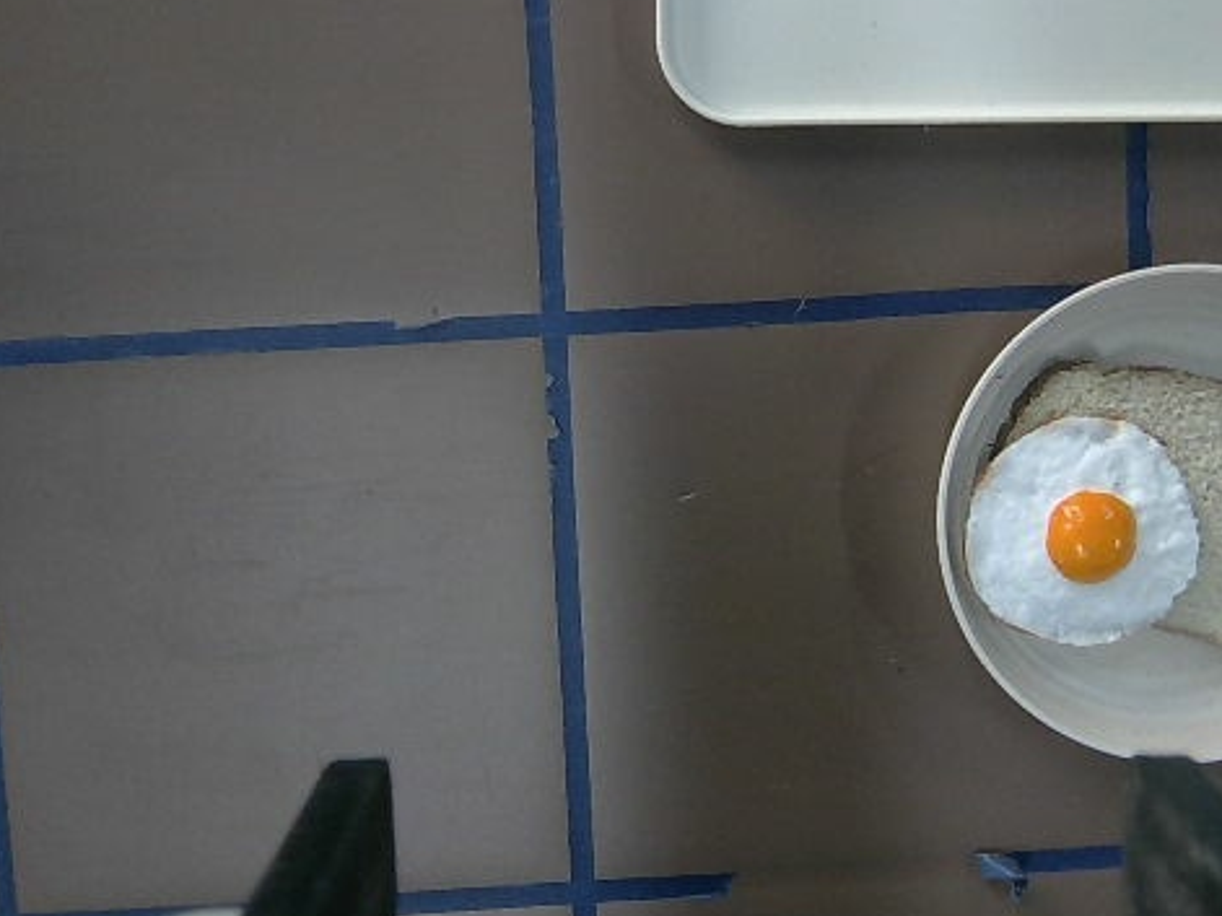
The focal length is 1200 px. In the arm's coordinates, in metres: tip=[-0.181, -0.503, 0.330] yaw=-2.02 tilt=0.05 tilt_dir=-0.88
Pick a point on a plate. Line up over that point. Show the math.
Plate: pixel (1194, 722)
Where the gripper would land: (669, 447)
Offset right in the image ~ 0.213 m
Offset up in the image ~ -0.114 m
Image right, in the arm's axes = (cos(yaw), sin(yaw)) = (cos(-2.02), sin(-2.02)) = (-0.434, -0.901)
Image up, in the arm's axes = (-sin(yaw), cos(yaw)) = (0.901, -0.434)
Move = offset right * image right + offset up * image up = 0.213 * (-0.434, -0.901) + (-0.114) * (0.901, -0.434) = (-0.195, -0.142) m
New position = tip + move = (-0.181, -0.503) + (-0.195, -0.142) = (-0.376, -0.645) m
Length of the move = sqrt((-0.195)**2 + (-0.142)**2) = 0.241 m
Lined up already (within 0.02 m)? 0.241 >= 0.02, so no
